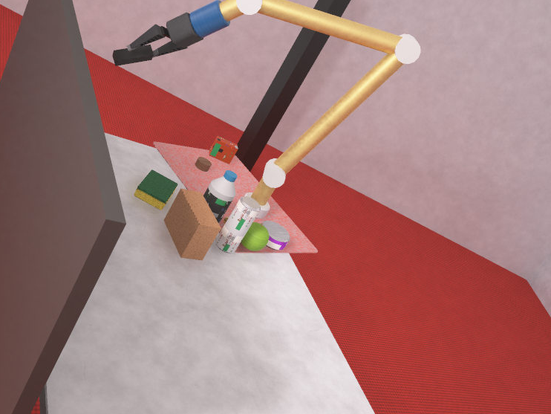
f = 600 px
pixel x=281, y=389 distance from lens: 1.11 m
depth of pixel x=260, y=188: 1.59 m
depth of the box at x=191, y=224: 1.27 m
viewer distance to the sponge at x=156, y=189: 1.41 m
the block at x=132, y=55 compared to pixel x=202, y=225, nearer: pixel x=202, y=225
point-to-point distance the block at x=132, y=55–the can at x=276, y=235: 0.57 m
the can at x=276, y=235 distance to camera: 1.51 m
distance from camera to pixel x=198, y=201: 1.33 m
